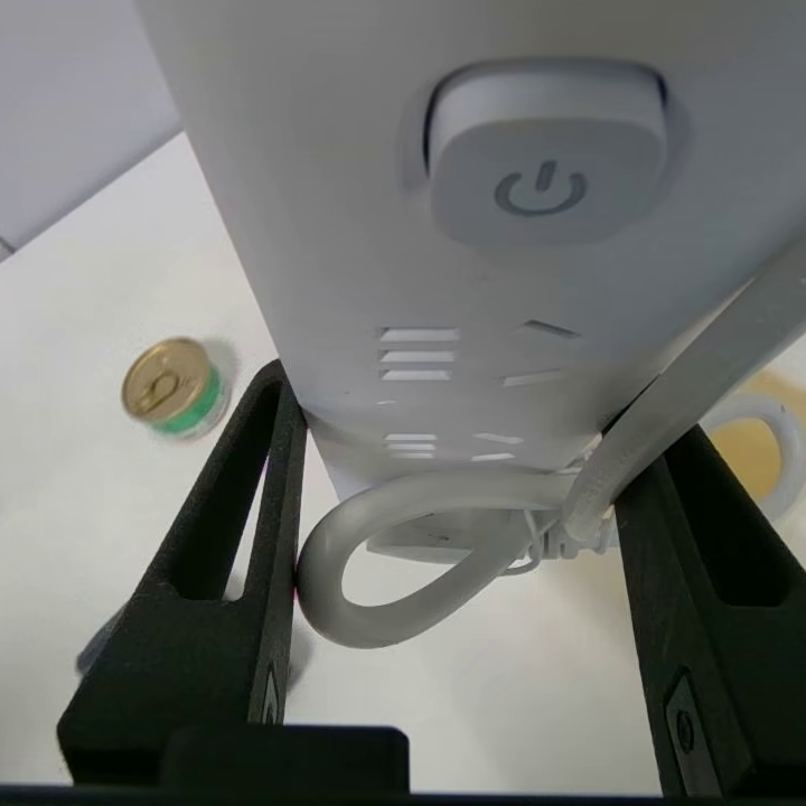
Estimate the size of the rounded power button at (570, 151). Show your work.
True size ≈ 1.8 cm
Edge pixels: (429, 156), (666, 149)
Size in the image = √((666 − 429)² + (156 − 149)²) = 237 px
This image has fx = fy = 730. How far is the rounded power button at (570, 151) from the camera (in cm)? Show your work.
Depth = focal length × true size ÷ size in the image = 730 × 1.8 ÷ 237 = 5.5 cm
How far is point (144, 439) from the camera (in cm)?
51.2
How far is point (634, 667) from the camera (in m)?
0.35
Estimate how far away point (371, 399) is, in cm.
10.8
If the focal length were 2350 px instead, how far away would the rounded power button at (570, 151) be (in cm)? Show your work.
Depth = focal length × true size ÷ size in the image = 2350 × 1.8 ÷ 237 = 17.8 cm
